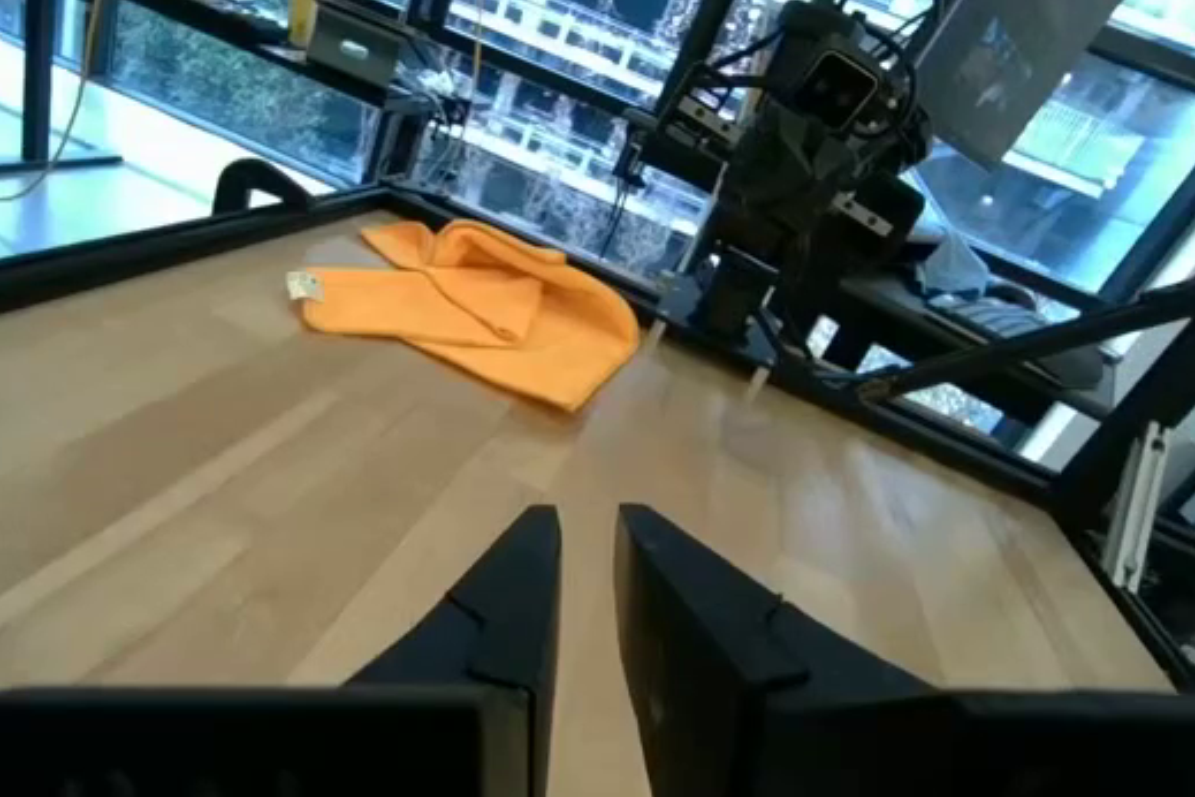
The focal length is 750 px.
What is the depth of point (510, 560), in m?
0.084
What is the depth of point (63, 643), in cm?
23.4
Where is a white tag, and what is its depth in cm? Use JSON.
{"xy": [302, 282], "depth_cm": 50.1}
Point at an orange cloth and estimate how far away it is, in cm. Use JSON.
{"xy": [486, 302], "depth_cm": 59.3}
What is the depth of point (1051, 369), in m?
0.855
